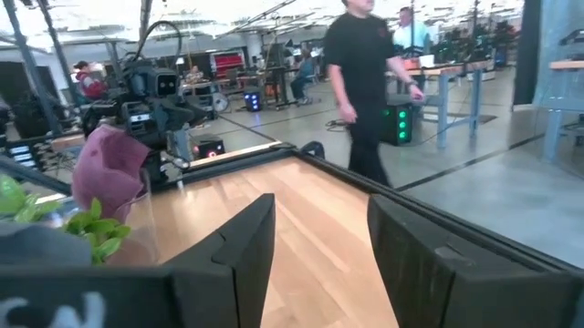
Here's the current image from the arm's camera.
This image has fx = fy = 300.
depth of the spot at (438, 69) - 3.22 meters
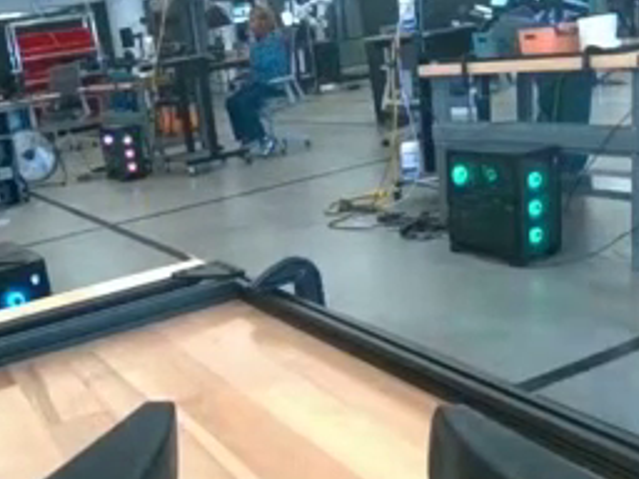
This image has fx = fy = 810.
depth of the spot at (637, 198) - 3.65 meters
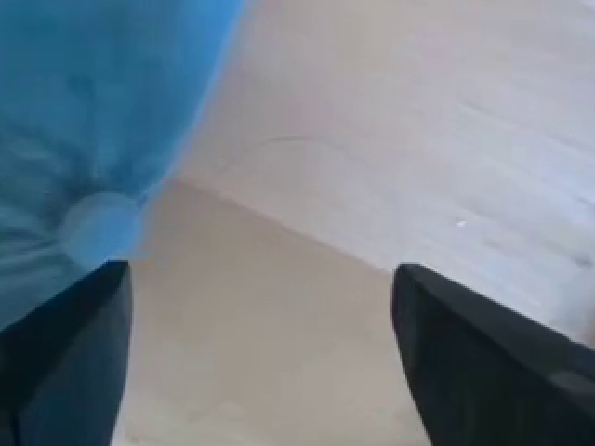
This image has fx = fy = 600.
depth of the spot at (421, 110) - 0.18 meters
